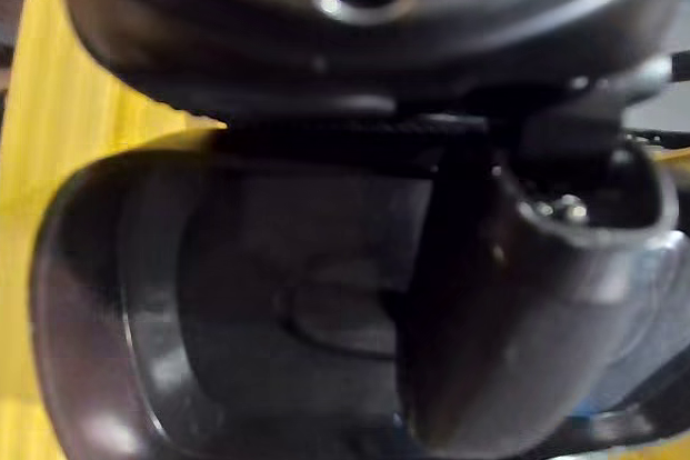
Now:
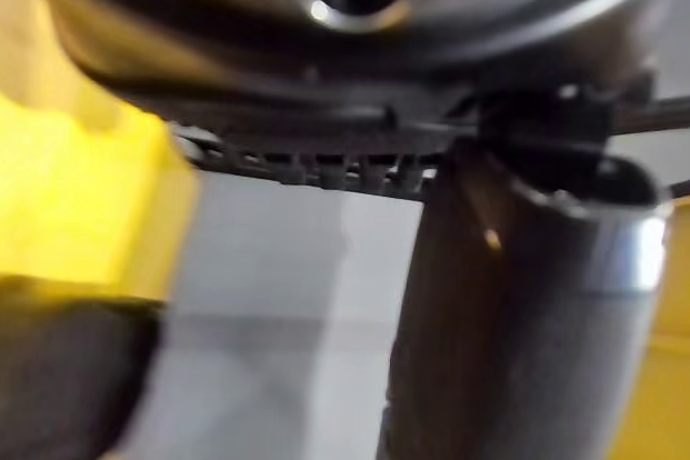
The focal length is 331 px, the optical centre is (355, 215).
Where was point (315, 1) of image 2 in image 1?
moved
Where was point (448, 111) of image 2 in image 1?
on the gripper
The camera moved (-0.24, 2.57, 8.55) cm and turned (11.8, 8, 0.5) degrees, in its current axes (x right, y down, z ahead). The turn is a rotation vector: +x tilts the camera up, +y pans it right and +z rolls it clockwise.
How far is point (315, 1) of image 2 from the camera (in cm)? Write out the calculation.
In image 1: it moved, so can't triangulate
Depth ~ 4.6 cm
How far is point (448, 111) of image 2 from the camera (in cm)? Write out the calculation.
In image 1: it moves with the camera, so can't triangulate
Depth ~ 5.5 cm
